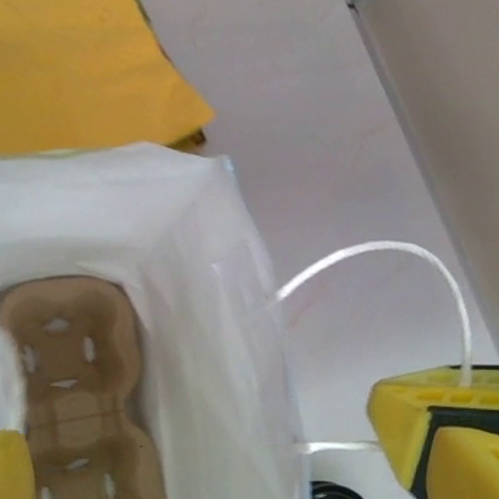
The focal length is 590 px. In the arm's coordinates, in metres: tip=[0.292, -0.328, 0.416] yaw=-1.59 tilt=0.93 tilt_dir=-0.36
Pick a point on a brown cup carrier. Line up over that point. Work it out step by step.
Brown cup carrier: pixel (74, 429)
Going straight down, the gripper lands at: (8, 488)
Error right in the image ≈ 0.036 m
Error up in the image ≈ 0.040 m
Image right, in the arm's axes = (cos(yaw), sin(yaw)) = (cos(-1.59), sin(-1.59)) = (-0.019, -1.000)
Image up, in the arm's axes = (-sin(yaw), cos(yaw)) = (1.000, -0.019)
Move = error right × image right + error up × image up = 0.036 × (-0.019, -1.000) + 0.040 × (1.000, -0.019) = (0.039, -0.037) m
Target = tip + move = (0.292, -0.328) + (0.039, -0.037) = (0.331, -0.365) m
Length of the move = √(0.039² + (-0.037)²) = 0.054 m
Lined up before the move (within 0.02 m)? 0.054 ≥ 0.02, so no
